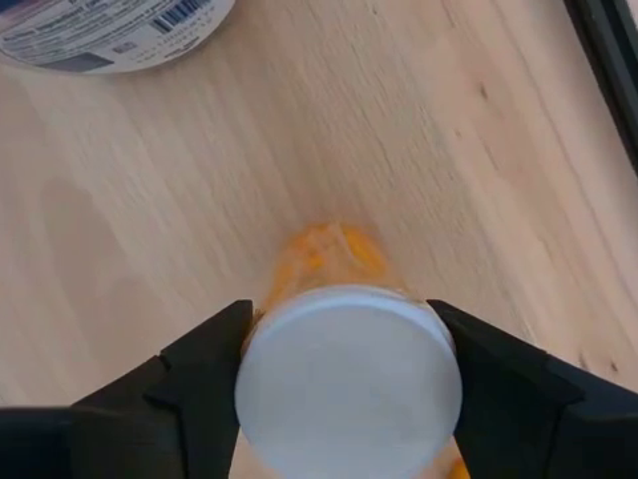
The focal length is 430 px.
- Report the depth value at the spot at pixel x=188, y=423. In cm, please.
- approx. 6.2 centimetres
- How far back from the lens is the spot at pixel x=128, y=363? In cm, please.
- approx. 16.6 centimetres
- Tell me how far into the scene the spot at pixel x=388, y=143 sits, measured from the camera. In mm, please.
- approx. 149 millimetres
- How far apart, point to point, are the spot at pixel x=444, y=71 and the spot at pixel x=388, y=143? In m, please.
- approx. 0.162 metres
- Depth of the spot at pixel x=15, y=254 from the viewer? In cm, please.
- approx. 15.8 centimetres
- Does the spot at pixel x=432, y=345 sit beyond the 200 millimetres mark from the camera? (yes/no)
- no
